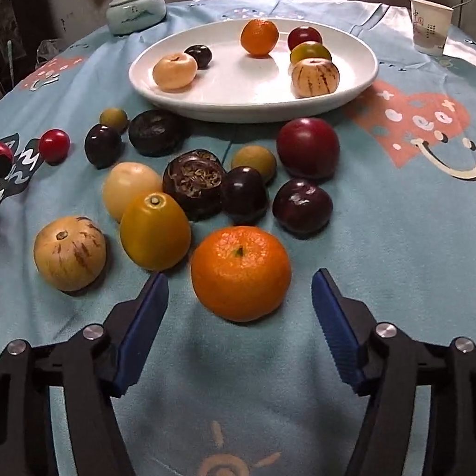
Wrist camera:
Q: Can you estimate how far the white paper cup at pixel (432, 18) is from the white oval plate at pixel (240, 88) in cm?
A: 31.5 cm.
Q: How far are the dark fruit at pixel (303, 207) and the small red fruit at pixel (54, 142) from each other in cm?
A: 22.6 cm.
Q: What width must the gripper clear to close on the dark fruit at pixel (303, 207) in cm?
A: 3.2 cm.
